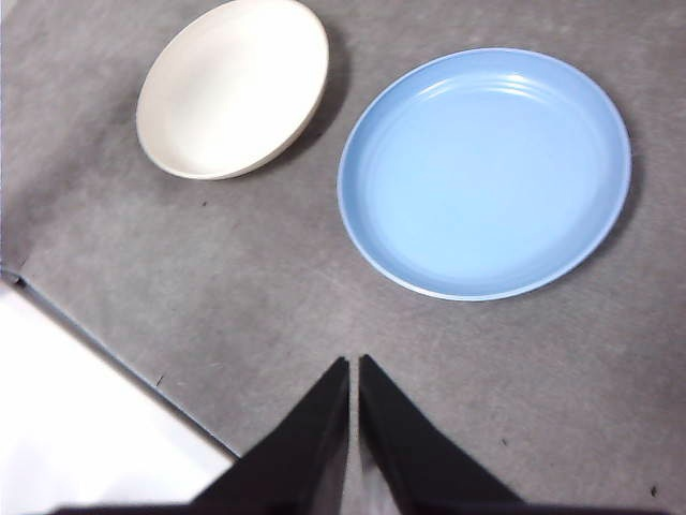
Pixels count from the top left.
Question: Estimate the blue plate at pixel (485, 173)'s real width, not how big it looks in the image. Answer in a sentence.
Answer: The blue plate at pixel (485, 173) is approximately 20.0cm in width.

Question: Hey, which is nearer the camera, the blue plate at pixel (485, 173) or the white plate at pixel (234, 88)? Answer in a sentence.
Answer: Depth-wise, of the blue plate at pixel (485, 173) and the white plate at pixel (234, 88), the nearer is the blue plate.

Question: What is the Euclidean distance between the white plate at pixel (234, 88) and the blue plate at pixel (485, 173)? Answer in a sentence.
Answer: As the crow flies, the white plate at pixel (234, 88) to the blue plate at pixel (485, 173) is 26.1cm.

